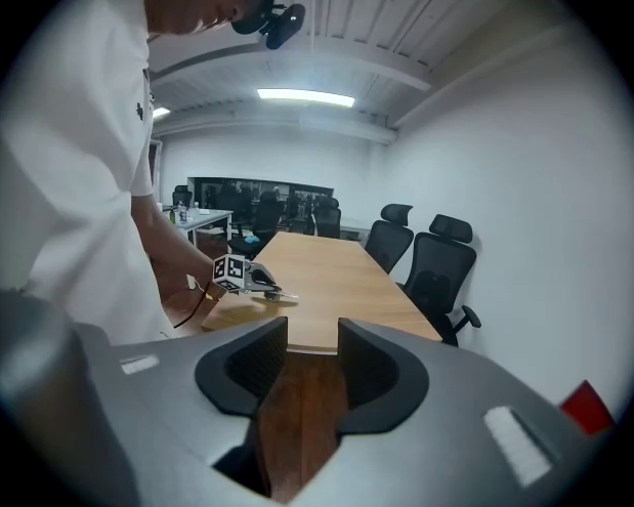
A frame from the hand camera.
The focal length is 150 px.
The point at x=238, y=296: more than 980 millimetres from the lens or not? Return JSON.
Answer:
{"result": false}
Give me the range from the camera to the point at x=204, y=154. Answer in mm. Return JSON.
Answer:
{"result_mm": 2203}
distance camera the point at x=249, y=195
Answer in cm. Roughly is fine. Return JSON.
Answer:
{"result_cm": 258}
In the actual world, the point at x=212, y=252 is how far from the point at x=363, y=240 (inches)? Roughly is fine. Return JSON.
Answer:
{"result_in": 96}
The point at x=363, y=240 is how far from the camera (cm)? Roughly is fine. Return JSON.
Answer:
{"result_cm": 263}
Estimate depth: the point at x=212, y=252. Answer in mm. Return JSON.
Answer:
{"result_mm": 2073}
